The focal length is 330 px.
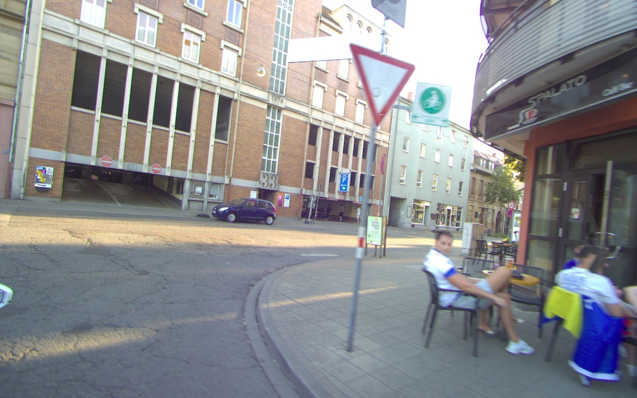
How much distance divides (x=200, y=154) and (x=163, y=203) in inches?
172

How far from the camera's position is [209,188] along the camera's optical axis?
66.1 ft

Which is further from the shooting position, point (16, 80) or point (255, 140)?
point (255, 140)

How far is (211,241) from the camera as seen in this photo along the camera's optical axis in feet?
33.0

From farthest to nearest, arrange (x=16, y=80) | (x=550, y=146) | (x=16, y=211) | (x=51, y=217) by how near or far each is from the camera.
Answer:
(x=16, y=80) → (x=16, y=211) → (x=51, y=217) → (x=550, y=146)

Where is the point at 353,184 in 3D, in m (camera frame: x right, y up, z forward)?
(3.91, 2.59, 37.79)

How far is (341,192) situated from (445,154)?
18.2 metres

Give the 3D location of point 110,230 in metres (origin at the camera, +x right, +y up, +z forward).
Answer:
(-6.22, -0.64, 9.73)

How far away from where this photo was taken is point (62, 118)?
56.6ft

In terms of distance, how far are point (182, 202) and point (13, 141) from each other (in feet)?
28.6

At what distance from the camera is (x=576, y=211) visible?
648cm

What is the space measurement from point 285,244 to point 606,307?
924 cm

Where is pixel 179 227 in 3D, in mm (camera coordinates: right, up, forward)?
(-5453, -710, 12694)

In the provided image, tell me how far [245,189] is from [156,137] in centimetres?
668

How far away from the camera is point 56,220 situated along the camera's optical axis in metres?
10.4

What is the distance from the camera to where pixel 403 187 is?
36127 mm

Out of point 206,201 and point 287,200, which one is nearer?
point 206,201

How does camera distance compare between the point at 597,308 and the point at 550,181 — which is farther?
the point at 550,181

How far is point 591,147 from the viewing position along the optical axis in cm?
645

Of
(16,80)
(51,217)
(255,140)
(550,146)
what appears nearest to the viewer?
(550,146)

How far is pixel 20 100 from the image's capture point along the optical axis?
635 inches

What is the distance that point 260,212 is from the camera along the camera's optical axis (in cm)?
2039

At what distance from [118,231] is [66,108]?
12.0m
